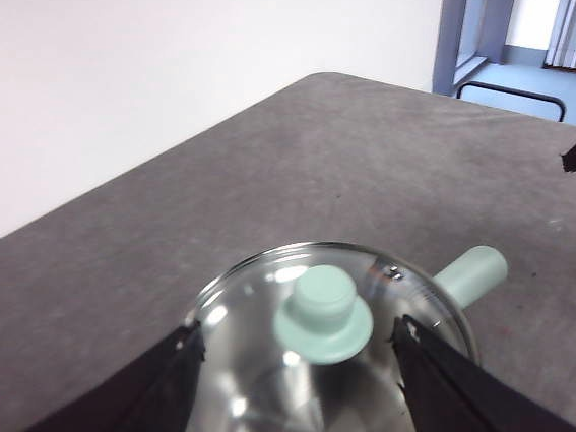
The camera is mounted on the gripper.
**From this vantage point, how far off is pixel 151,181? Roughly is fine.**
0.66 m

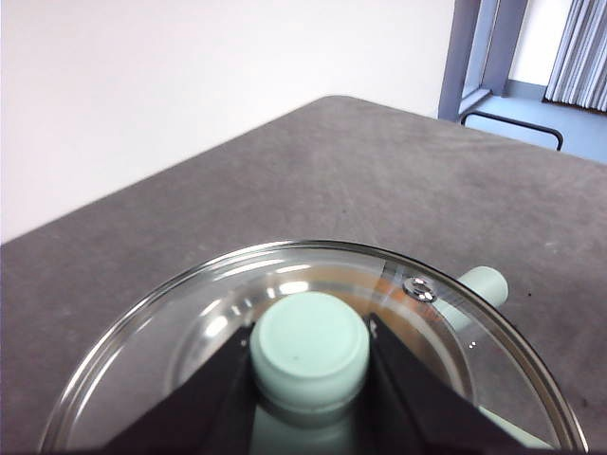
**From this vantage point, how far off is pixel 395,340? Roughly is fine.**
0.10 m

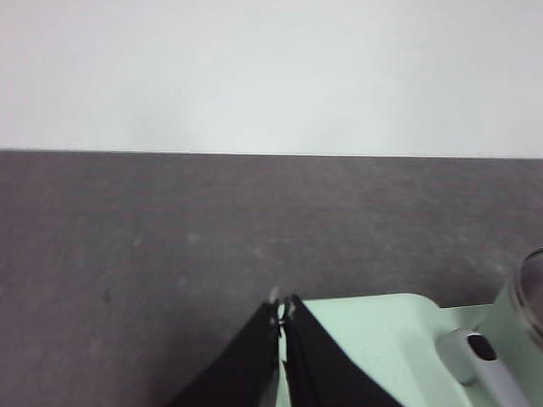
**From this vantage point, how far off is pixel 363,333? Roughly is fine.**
0.36 m

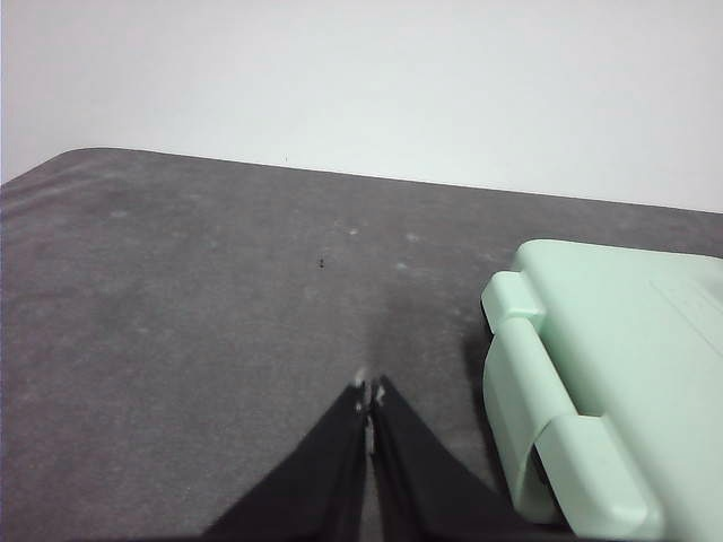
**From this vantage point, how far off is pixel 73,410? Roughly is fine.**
0.28 m

